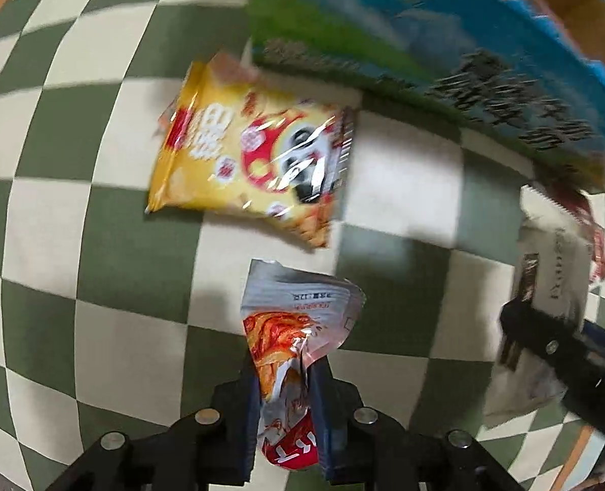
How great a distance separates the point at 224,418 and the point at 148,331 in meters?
0.128

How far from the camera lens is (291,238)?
185 mm

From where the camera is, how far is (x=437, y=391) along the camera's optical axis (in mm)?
203

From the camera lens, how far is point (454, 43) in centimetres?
10.5

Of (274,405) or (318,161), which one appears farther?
(318,161)

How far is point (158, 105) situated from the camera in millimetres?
173

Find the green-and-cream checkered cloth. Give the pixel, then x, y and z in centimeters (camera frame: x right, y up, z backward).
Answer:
(42, 215), at (-18.0, 2.7, -16.1)

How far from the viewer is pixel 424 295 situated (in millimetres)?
199

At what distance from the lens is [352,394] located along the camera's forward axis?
87mm

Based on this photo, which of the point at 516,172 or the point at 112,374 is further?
the point at 516,172

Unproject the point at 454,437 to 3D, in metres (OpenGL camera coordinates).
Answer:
(0.041, -0.048, -0.062)

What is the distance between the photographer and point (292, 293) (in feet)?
0.382

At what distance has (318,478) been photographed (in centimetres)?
19.0

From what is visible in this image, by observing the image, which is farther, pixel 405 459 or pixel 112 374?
pixel 112 374

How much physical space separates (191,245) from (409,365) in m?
0.167

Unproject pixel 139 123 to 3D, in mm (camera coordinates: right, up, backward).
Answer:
(-104, 82, -171)

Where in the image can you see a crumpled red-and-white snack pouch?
(296, 332)

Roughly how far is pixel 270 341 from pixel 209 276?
3.37 inches

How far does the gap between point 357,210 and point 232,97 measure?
0.106 metres
